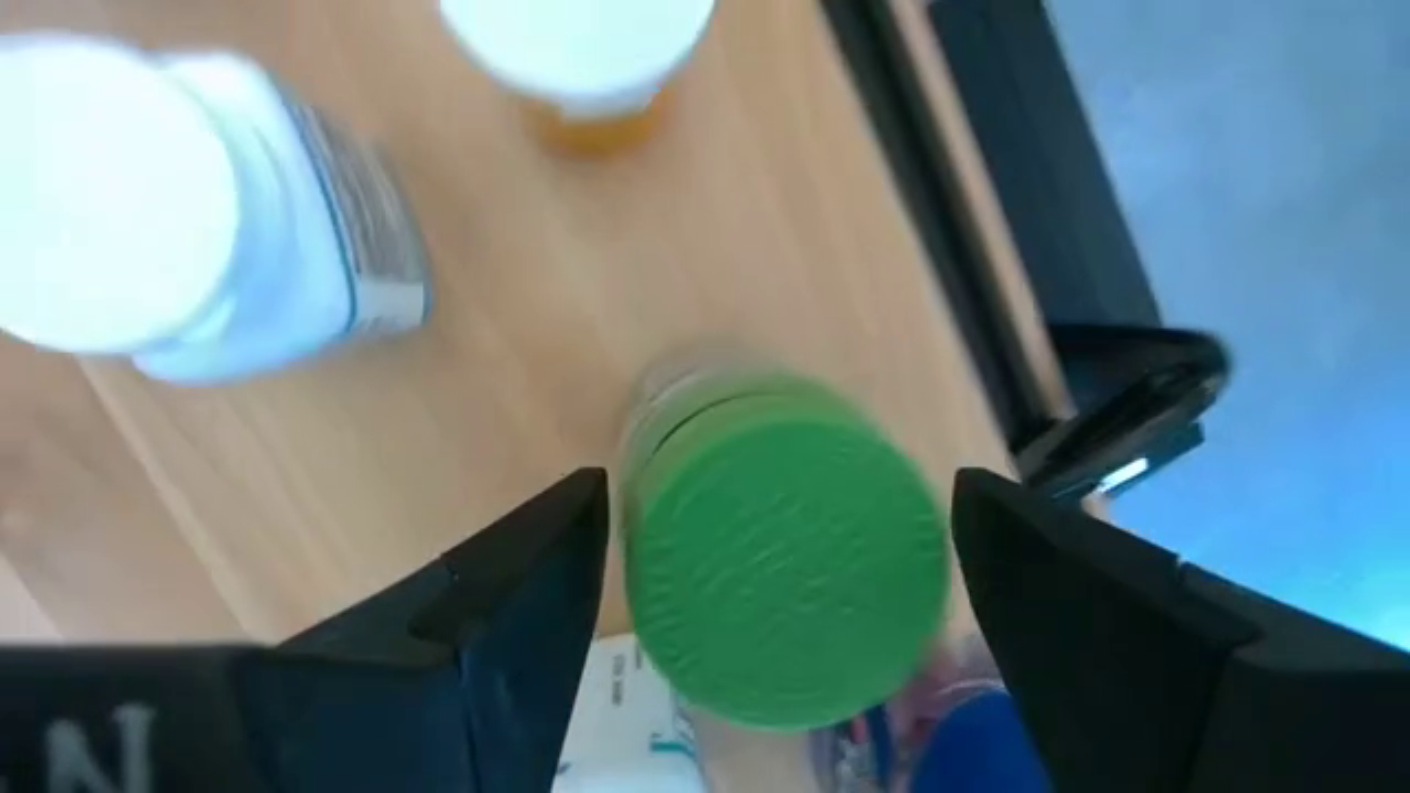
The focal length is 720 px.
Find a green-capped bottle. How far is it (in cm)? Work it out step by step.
Location: (776, 540)
Edges: (624, 547), (950, 547)
Size in pixels = 950 - 624 = 326 px
Real size: about 4.3 cm
Depth = focal length * real size / size in pixels = 720 * 4.3 / 326 = 9.5 cm
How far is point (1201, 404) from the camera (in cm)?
20.3
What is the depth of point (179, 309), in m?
0.091
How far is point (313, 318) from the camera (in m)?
0.114
